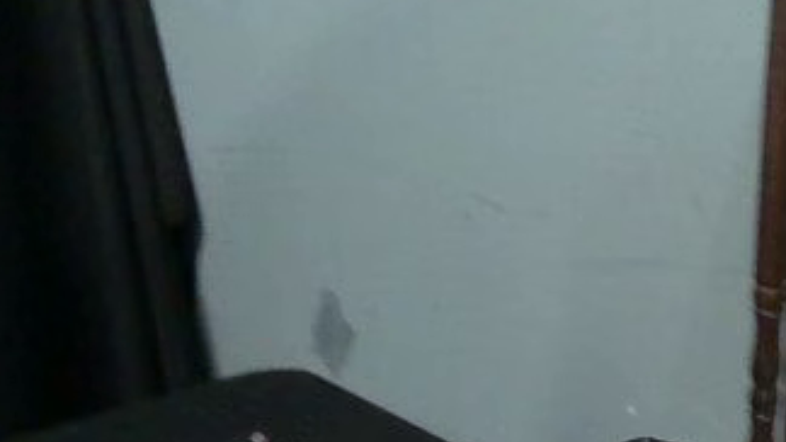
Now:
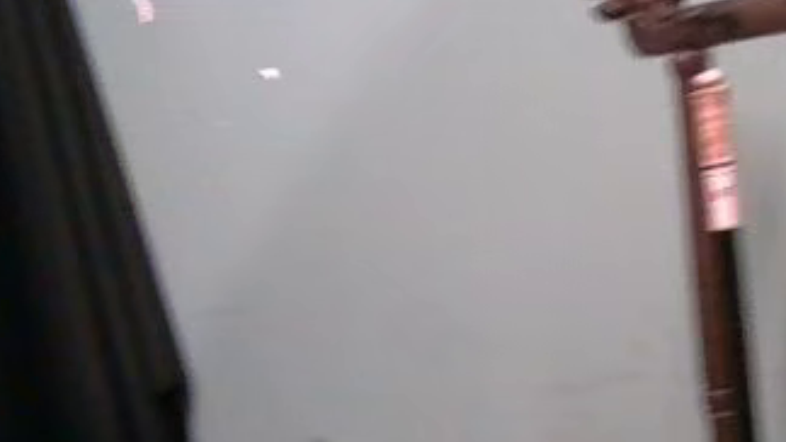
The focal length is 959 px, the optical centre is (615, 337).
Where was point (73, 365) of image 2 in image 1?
[83, 187]
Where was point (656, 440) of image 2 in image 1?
[681, 331]
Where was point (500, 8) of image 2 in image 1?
out of view
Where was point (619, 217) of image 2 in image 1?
[673, 96]
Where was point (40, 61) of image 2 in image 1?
out of view
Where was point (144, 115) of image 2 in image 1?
out of view
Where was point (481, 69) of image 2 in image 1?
out of view
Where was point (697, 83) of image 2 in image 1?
out of view
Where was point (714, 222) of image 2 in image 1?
out of view
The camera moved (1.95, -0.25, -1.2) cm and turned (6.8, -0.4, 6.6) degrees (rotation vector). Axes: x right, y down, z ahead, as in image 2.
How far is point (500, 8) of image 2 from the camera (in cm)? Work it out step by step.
Same point in image 1: out of view, so can't triangulate
Depth ≈ 52.0 cm
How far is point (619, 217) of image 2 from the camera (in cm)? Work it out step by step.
Same point in image 1: (673, 96)
Lens distortion: small
Without the rotation = (673, 96) rotated by (-6.8, 0.4, -6.6) degrees = (657, 208)
Parallax in x = 657 - 619 = 38 px
Pixels from centre = 657 - 615 = 42 px
Depth = (focal length * move right - pixels from centre * move ahead) / parallax = (959 * 1.95 - 42 * (-1.2)) / 38 = (1870.05 - (-50.4)) / 38 = 1920.45 / 38 = 50.5 cm
